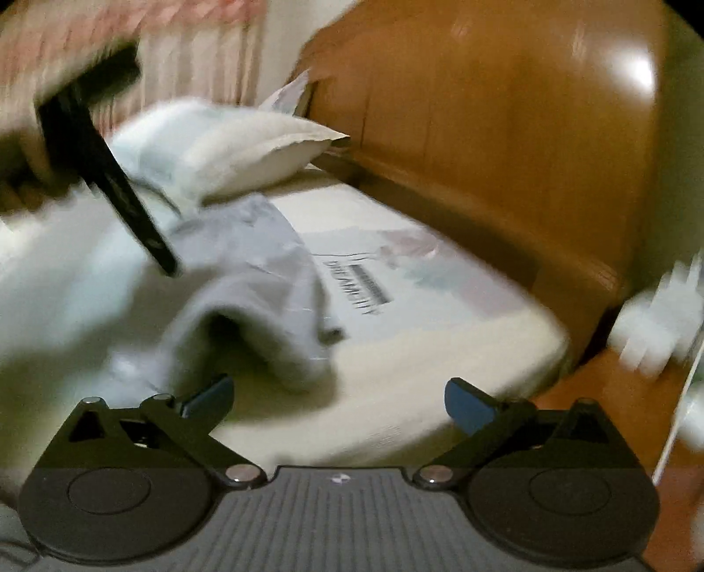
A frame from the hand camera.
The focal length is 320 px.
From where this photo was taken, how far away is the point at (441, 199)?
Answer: 17.9 inches.
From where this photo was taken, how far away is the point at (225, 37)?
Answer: 68.7 inches.
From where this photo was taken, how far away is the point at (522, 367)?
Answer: 9.5 inches.
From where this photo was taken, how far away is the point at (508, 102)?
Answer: 13.0 inches.
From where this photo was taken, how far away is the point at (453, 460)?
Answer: 2.4 inches.
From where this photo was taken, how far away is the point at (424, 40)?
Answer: 18.8 inches.
